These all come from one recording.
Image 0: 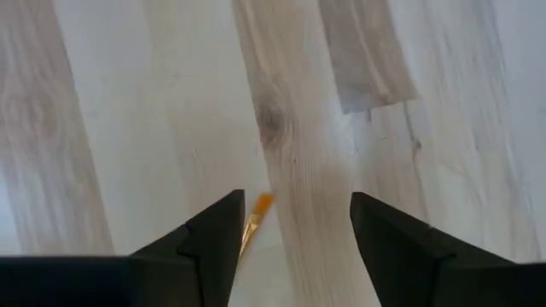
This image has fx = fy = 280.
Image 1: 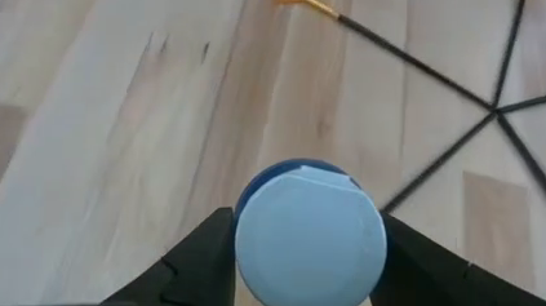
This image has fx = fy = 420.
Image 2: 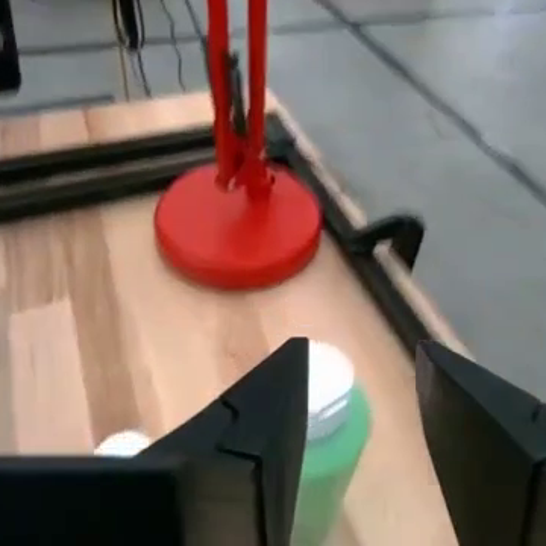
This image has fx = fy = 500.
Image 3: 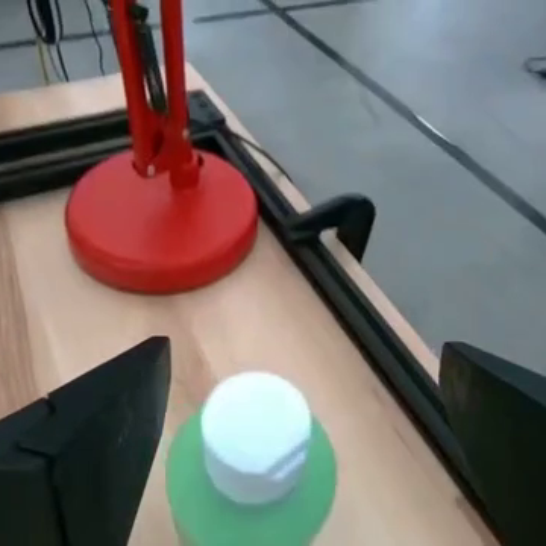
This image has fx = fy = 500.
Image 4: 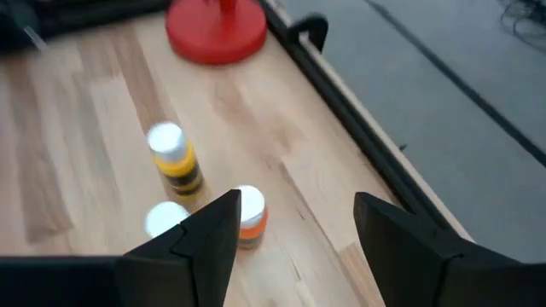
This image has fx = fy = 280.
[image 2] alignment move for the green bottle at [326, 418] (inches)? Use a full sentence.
Lining the jaws up with the green bottle at [326, 418] requires a translation of 0.3 in left and 2.1 in down.
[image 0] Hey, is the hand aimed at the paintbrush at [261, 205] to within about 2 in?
yes
